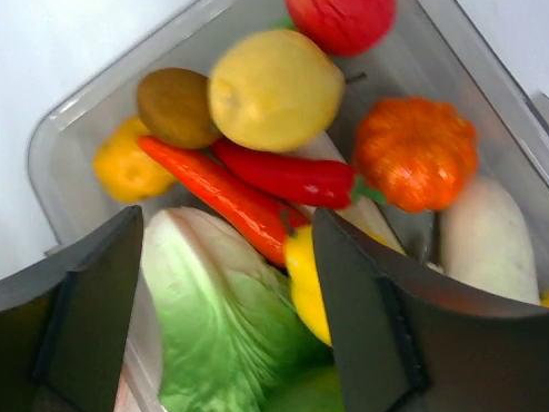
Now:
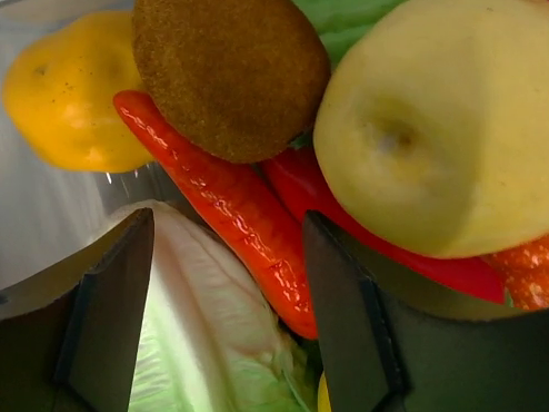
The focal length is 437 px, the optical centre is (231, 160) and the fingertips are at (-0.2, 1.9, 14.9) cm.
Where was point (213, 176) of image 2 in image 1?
[189, 162]
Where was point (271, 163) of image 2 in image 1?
[216, 148]
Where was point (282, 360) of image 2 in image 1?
[269, 278]
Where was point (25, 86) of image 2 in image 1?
[101, 156]
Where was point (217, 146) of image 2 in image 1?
[184, 142]
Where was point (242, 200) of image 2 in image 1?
[207, 172]
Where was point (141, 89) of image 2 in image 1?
[150, 134]
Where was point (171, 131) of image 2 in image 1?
[166, 147]
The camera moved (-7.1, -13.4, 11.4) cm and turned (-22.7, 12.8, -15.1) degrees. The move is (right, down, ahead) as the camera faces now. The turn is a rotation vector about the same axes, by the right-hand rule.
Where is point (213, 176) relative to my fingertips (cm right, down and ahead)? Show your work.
Same point in image 1: (189, 162)
Lens distortion: small
Corrected for the turn = (189, 162) rotated by (22.7, -12.8, 15.1) degrees = (104, -51)
Disparity in y = -51 - 176 = -227 px
Pixels from centre = -51 - 160 = -211 px
Depth = (focal length × move down - pixels from centre × move ahead) / disparity = (437 × (-13.4) - (-211) × 11.4) / (-227) = (-5855.8 - (-2405.4)) / (-227) = -3450.4 / (-227) = 15.2 cm
Right of the camera = (x - centre x) × depth / focal length = (213 - 231) × 15.2 / 437 = -0.6 cm
Down from the camera = (y - centre y) × depth / focal length = (176 - 160) × 15.2 / 437 = 0.6 cm
From the fingertips = (right, down, depth) - fingertips = (-0.6, 0.6, 15.2) - (-0.2, 1.9, 14.9) = (-0.4, -1.3, 0.3) cm
Between the fingers? maybe
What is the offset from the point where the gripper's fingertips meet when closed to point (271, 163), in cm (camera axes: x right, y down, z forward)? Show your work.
Same point in image 1: (216, 148)
Lens distortion: small
Corrected for the turn = (216, 148) rotated by (22.7, -12.8, 15.1) degrees = (138, -58)
Disparity in y = -58 - 163 = -221 px
Pixels from centre = -58 - 160 = -218 px
Depth = (focal length × move down - pixels from centre × move ahead) / disparity = (437 × (-13.4) - (-218) × 11.4) / (-221) = (-5855.8 - (-2485.2)) / (-221) = -3370.6 / (-221) = 15.3 cm
Right of the camera = (x - centre x) × depth / focal length = (271 - 231) × 15.3 / 437 = 1.4 cm
Down from the camera = (y - centre y) × depth / focal length = (163 - 160) × 15.3 / 437 = 0.1 cm
From the fingertips = (right, down, depth) - fingertips = (1.4, 0.1, 15.3) - (-0.2, 1.9, 14.9) = (1.6, -1.8, 0.4) cm
Between the fingers? no
